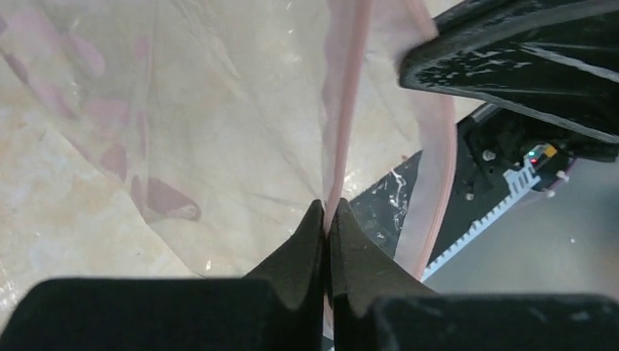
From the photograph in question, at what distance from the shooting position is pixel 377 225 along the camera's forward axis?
46.8 centimetres

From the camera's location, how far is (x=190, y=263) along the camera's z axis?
0.406 m

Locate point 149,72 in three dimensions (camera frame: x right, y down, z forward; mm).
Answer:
(-134, -87, 369)

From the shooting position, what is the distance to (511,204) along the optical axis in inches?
20.91

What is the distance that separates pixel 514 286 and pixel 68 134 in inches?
20.76

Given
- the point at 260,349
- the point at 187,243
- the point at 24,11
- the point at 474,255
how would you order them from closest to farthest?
the point at 260,349, the point at 24,11, the point at 187,243, the point at 474,255

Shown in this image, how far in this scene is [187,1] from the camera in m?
0.370

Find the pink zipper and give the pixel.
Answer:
(346, 60)

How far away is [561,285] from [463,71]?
57.7 cm

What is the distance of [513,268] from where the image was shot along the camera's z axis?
54.9 cm

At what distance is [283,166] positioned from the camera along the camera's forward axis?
406 millimetres

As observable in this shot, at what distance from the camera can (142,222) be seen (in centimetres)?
38.5

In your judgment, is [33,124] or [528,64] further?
[33,124]

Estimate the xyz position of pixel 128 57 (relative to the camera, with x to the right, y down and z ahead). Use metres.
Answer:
(-0.149, -0.097, 0.361)

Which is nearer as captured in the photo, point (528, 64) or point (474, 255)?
point (528, 64)

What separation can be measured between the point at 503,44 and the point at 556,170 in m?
0.510

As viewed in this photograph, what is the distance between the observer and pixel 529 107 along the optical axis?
0.136 m

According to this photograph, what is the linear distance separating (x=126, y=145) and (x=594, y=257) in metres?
0.621
